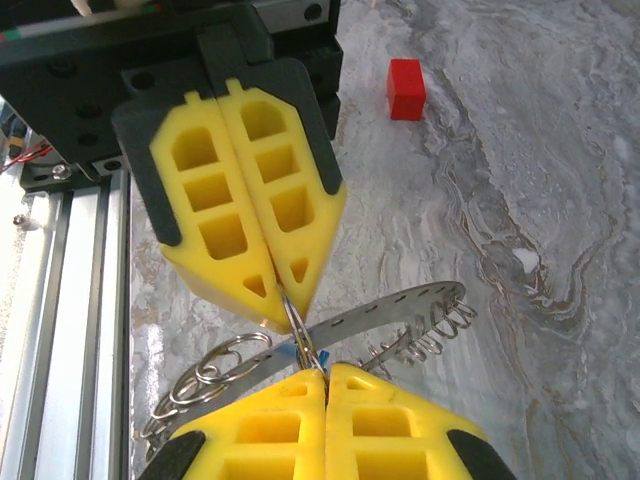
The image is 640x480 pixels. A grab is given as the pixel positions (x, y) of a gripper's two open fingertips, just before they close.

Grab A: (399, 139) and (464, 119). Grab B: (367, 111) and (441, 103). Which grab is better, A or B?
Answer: B

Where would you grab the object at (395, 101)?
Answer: [[377, 95], [428, 96]]

